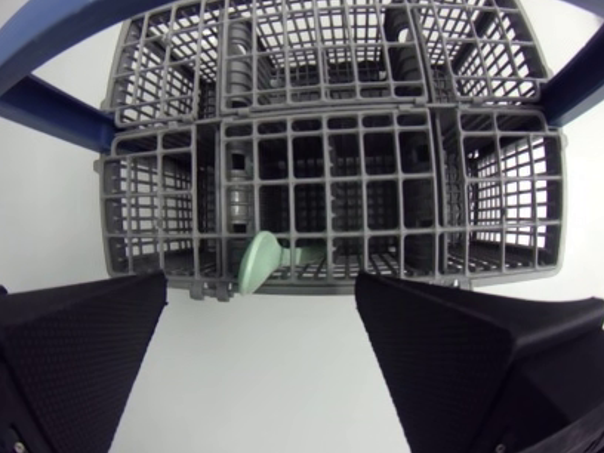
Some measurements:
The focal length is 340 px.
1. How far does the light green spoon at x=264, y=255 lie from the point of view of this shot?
The scene depth at the light green spoon at x=264, y=255 is 11.3 cm.
